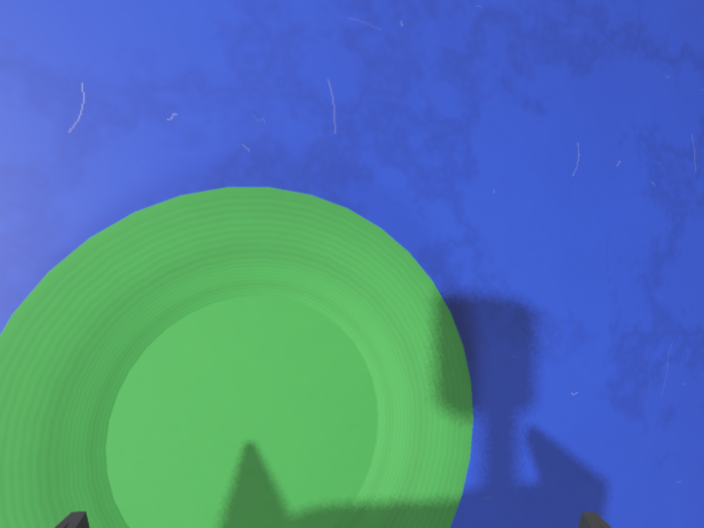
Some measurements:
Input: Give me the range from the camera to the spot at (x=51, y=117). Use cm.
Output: ~18.4 centimetres
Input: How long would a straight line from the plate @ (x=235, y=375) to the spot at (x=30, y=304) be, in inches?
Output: ~2.8 inches
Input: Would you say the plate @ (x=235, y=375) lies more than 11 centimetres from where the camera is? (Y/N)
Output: Y
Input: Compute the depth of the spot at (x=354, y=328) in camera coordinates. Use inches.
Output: ~8.7 inches
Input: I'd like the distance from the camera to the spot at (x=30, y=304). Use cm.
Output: ~16.6 centimetres
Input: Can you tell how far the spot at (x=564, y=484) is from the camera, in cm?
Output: ~27.4 centimetres
